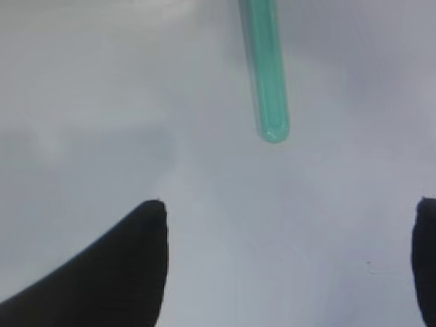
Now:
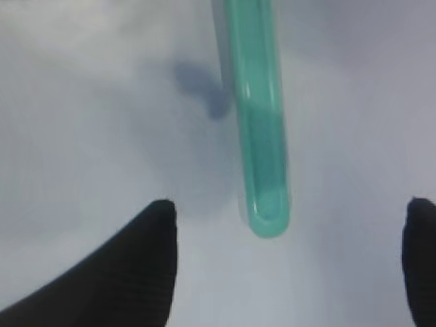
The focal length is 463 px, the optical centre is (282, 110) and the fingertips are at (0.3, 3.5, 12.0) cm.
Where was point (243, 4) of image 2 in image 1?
out of view
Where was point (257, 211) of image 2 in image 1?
[267, 122]
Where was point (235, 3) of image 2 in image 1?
out of view
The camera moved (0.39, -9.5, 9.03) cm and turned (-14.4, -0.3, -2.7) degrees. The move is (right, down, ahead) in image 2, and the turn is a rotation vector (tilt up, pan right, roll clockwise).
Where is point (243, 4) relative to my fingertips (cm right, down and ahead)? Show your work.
Same point in image 1: out of view, so can't triangulate
Depth ≈ 15.0 cm
Right of the camera = (x − centre x) × depth / focal length = (243 − 282) × 15.0 / 463 = -1.3 cm
Down from the camera = (y − centre y) × depth / focal length = (4 − 110) × 15.0 / 463 = -3.4 cm
Offset = (right, down, depth) − fingertips = (-1.3, -3.4, 15.0) − (0.3, 3.5, 12.0) = (-1.6, -6.9, 3.0) cm
Between the fingers? no
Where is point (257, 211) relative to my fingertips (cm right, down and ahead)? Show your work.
Same point in image 1: (267, 122)
Lens distortion: small
Without the rotation = (267, 122) rotated by (14.4, 0.3, 2.7) degrees = (271, 3)
Parallax in y = 3 − 211 = -208 px
Pixels from centre = 3 − 110 = -107 px
Depth = (focal length × move down − pixels from centre × move ahead) / parallax = (463 × (-9.5) − (-107) × 9.03) / (-208) = (-4398.5 − (-966.21)) / (-208) = -3432.29 / (-208) = 16.5 cm
Right of the camera = (x − centre x) × depth / focal length = (257 − 282) × 16.5 / 463 = -0.9 cm
Down from the camera = (y − centre y) × depth / focal length = (211 − 110) × 16.5 / 463 = 3.6 cm
Offset = (right, down, depth) − fingertips = (-0.9, 3.6, 16.5) − (0.3, 3.5, 12.0) = (-1.2, 0.1, 4.5) cm
Between the fingers? no
